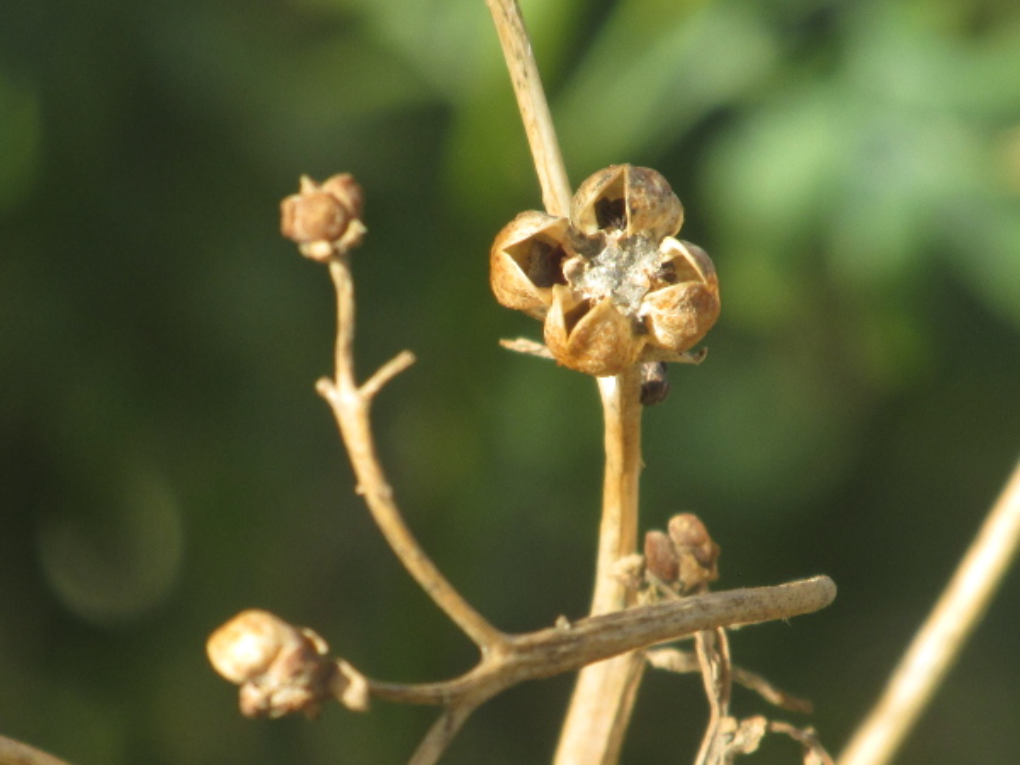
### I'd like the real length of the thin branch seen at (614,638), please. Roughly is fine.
2 centimetres

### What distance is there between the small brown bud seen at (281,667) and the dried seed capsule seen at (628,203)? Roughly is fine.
2 centimetres

